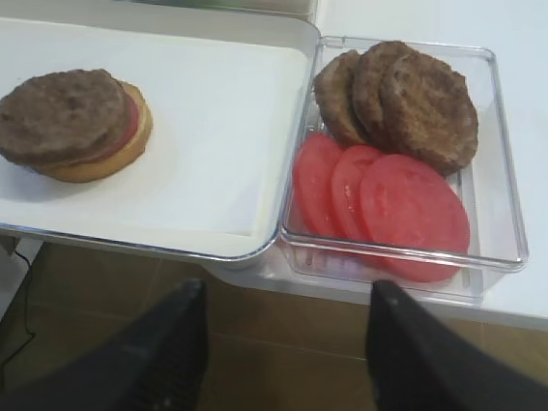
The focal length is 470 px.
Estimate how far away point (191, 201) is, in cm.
33.1
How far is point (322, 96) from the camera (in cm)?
32.5
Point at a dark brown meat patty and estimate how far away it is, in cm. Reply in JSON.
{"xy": [429, 113], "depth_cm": 32.4}
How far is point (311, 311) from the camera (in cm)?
120.9
